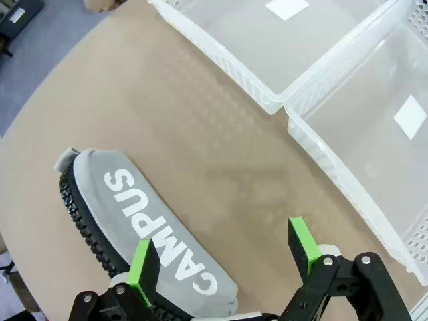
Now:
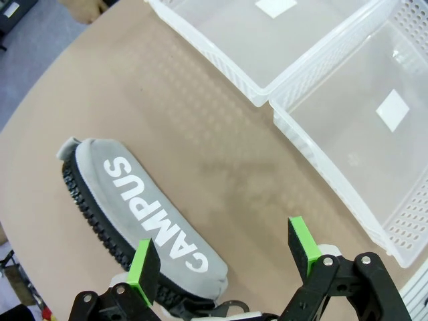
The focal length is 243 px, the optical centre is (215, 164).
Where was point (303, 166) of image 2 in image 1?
[319, 178]
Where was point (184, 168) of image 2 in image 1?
[192, 181]
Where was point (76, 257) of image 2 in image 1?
[77, 272]
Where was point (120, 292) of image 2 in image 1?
on the gripper
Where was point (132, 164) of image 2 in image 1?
[135, 176]
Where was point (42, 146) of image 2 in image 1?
[42, 155]
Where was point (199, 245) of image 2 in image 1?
[207, 264]
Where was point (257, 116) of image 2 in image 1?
[270, 125]
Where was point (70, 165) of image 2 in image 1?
[67, 178]
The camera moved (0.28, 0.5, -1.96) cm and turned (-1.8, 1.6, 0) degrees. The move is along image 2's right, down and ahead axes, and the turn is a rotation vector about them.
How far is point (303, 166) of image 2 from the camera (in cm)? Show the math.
In image 1: (319, 178)
Lens distortion: too large to triangulate
Depth by eye ~ 25.6 cm
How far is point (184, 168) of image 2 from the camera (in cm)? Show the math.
In image 1: (192, 181)
Lens distortion: small
Without the rotation = (192, 181) rotated by (1.8, -1.6, 0) degrees = (185, 173)
Disparity in y = 173 - 168 = 5 px, too small to triangulate
Depth by eye ~ 27.0 cm
